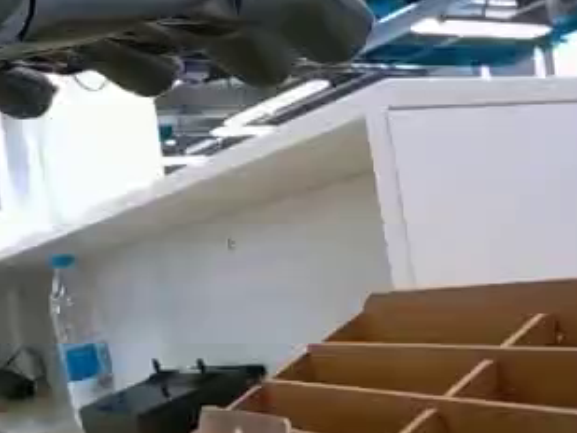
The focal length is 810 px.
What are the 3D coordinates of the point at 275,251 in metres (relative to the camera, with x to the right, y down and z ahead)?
(-0.016, 0.035, 0.809)

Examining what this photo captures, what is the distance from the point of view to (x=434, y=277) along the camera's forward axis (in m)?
0.454

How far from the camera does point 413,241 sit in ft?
1.469

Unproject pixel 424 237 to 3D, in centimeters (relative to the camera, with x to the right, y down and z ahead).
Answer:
(7.0, 1.3, 45.4)

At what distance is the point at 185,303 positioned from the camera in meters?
0.957

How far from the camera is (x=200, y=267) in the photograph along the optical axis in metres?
0.927

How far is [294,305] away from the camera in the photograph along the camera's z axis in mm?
798

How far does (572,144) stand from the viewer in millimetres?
534

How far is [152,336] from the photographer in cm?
101.6

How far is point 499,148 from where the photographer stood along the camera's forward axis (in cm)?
49.7

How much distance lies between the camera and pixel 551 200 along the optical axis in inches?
20.35
